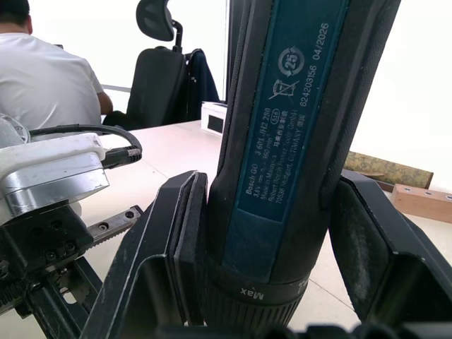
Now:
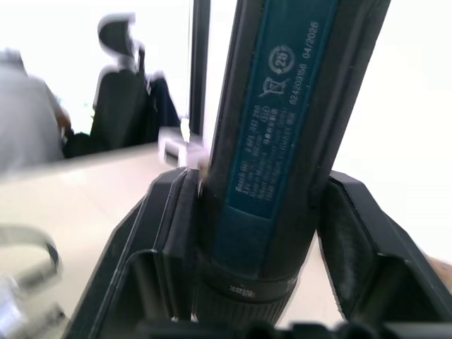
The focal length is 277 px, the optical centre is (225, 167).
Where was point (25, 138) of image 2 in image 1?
[66, 111]
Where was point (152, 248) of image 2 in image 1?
on the gripper
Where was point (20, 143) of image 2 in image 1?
[62, 115]
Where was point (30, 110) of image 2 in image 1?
[72, 84]
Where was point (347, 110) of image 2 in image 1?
on the gripper
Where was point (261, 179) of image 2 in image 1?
moved
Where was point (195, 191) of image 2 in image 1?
on the gripper
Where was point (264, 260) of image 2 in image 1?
on the gripper
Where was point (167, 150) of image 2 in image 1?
[209, 119]
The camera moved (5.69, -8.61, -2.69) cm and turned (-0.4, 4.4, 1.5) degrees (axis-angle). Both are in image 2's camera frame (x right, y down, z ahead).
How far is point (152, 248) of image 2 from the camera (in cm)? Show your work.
Match in image 1: it moves with the camera, so can't triangulate
Depth by eye: about 5.7 cm
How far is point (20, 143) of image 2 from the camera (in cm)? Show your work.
Match in image 1: (62, 115)
Lens distortion: small
With the camera's turn undone = (62, 115) rotated by (0.4, -4.4, -1.5) degrees = (30, 115)
Shift in y = 115 - 143 = -28 px
Pixels from centre = 115 - 167 = -52 px
Depth = (focal length * move down - pixels from centre * move ahead) / shift = (277 * (-8.61) - (-52) * (-2.69)) / (-28) = (-2384.97 - 139.88) / (-28) = -2524.85 / (-28) = 90.2 cm
